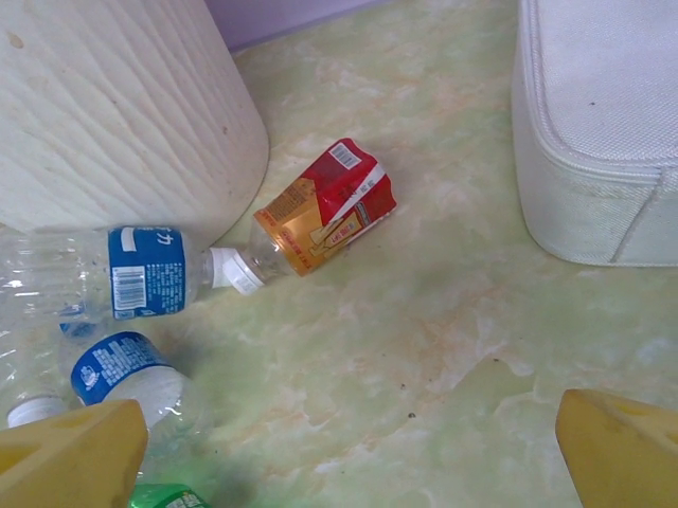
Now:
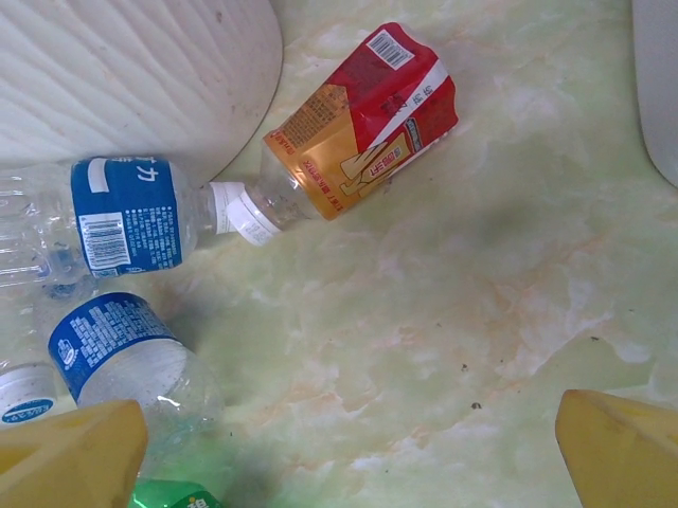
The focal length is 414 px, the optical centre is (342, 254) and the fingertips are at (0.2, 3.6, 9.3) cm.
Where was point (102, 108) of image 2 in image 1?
[136, 191]
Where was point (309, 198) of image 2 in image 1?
[287, 258]
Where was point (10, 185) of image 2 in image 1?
[65, 245]
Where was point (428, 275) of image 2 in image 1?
[376, 317]
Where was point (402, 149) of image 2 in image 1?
[354, 224]
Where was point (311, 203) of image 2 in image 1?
[288, 262]
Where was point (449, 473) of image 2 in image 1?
[391, 470]
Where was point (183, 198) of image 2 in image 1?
[190, 258]
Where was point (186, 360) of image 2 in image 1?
[186, 381]
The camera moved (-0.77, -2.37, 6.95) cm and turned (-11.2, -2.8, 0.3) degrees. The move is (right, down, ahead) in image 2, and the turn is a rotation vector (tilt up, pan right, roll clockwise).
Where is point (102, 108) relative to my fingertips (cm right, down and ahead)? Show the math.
Match in image 1: (136, 191)
Lens distortion: small
Without the rotation = (136, 191) rotated by (11.2, 2.8, -0.3) degrees = (151, 108)
Parallax in x = 151 - 102 = 49 px
Pixels from centre = 151 - 342 = -191 px
Depth = (focal length * move right - pixels from centre * move ahead) / parallax = (414 * (-0.77) - (-191) * 6.95) / 49 = (-318.78 - (-1327.45)) / 49 = 1008.67 / 49 = 20.6 cm
Right of the camera ~ -12.1 cm
Down from the camera ~ -7.4 cm
Offset = (right, down, depth) - fingertips = (-12.1, -7.4, 20.6) - (0.2, 3.6, 9.3) = (-12.3, -11.0, 11.3) cm
Between the fingers? no
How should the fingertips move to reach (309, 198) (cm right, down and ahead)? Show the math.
Match in image 1: (287, 258)
Lens distortion: small
Without the rotation = (287, 258) rotated by (11.2, 2.8, -0.3) degrees = (307, 177)
Parallax in y = 177 - 198 = -21 px
Pixels from centre = 177 - 254 = -77 px
Depth = (focal length * move down - pixels from centre * move ahead) / parallax = (414 * (-2.37) - (-77) * 6.95) / (-21) = (-981.18 - (-535.15)) / (-21) = -446.03 / (-21) = 21.2 cm
Right of the camera = (x - centre x) * depth / focal length = (309 - 342) * 21.2 / 414 = -1.7 cm
Down from the camera = (y - centre y) * depth / focal length = (198 - 254) * 21.2 / 414 = -2.9 cm
Offset = (right, down, depth) - fingertips = (-1.7, -2.9, 21.2) - (0.2, 3.6, 9.3) = (-1.9, -6.5, 11.9) cm
Between the fingers? no
